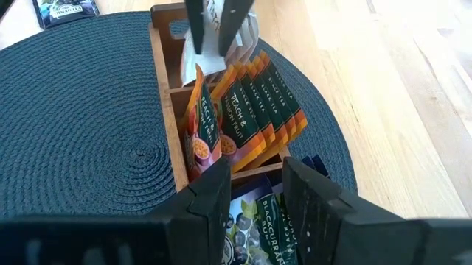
State the up/down offset of the wooden tray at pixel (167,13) from the gripper's pointing line in the gripper's own frame. 8.1 cm up
What direction, left or right, puts the gripper in line with the wooden tray? Left
How far ahead of the fingertips is the wooden tray, measured along the gripper's pointing direction? 13.8 cm
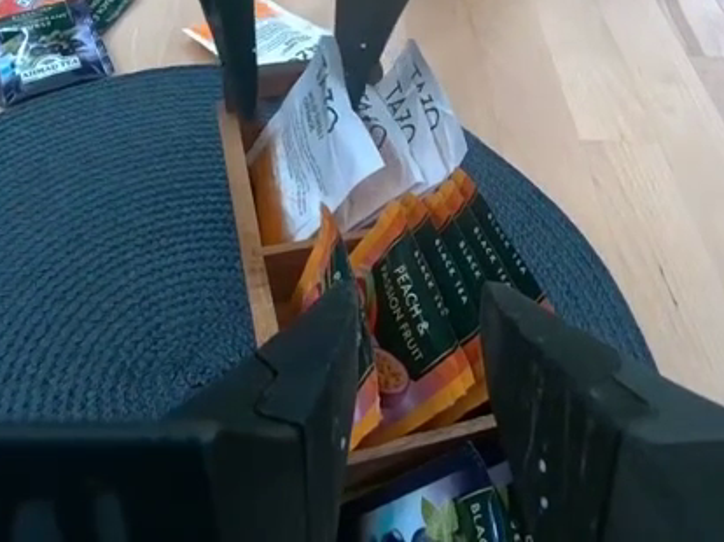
What direction, left or right, puts the gripper in line with the wooden tray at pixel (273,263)? Left
How far ahead of the fingertips is the wooden tray, measured along the gripper's pointing direction? 9.5 cm
